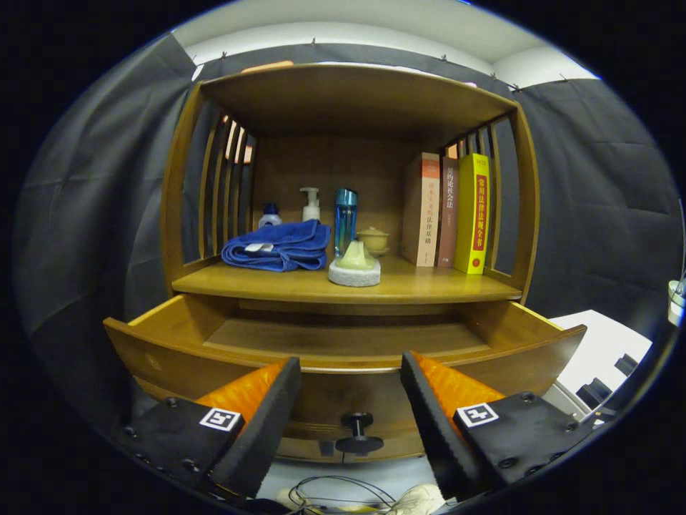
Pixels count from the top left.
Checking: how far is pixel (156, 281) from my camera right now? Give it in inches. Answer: 29.4in.
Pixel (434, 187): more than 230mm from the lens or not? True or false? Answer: true
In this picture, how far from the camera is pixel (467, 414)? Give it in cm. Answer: The camera is 5.8cm from pixel (467, 414).
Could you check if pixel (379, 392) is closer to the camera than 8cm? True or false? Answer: false
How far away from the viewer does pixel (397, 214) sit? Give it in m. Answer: Looks like 0.631m.
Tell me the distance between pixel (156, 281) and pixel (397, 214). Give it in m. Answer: Close to 0.979m.
